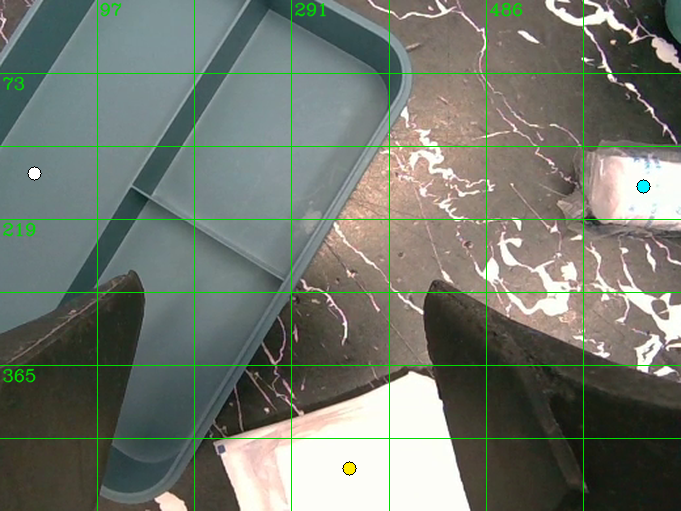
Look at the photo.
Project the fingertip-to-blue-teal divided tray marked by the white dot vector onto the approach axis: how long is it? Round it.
9 cm
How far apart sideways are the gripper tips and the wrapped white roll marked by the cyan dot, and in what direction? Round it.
right 14 cm
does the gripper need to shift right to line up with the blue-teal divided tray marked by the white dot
no
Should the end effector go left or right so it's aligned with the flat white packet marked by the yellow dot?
right
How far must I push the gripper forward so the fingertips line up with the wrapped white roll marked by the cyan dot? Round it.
6 cm
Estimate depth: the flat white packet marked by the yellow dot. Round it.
22 cm
